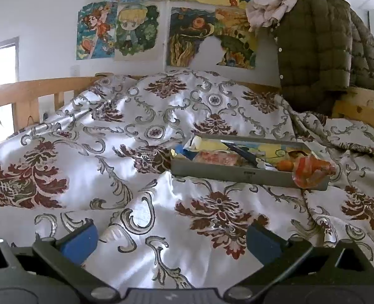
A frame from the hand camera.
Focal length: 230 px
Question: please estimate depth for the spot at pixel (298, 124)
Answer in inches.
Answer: 32.4 in.

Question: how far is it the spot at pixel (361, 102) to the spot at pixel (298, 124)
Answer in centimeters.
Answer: 28.1 cm.

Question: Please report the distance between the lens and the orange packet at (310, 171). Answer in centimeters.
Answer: 41.8 cm.

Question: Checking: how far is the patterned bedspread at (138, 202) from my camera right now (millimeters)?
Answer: 290 mm.

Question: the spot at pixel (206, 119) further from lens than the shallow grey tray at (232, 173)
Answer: Yes.

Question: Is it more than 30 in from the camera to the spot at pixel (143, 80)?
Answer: Yes.

